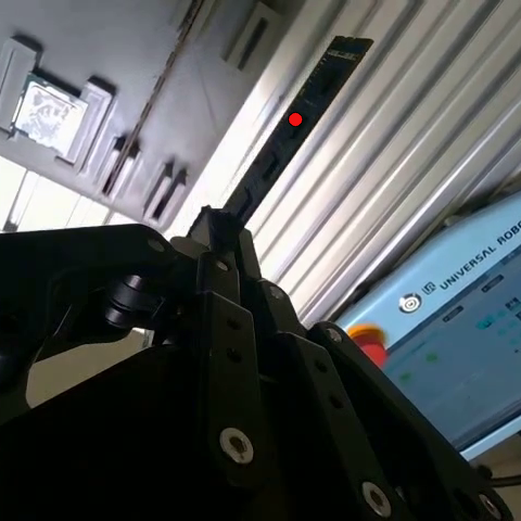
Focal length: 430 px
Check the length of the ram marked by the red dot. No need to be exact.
7 centimeters

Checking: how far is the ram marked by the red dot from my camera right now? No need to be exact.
15 centimeters

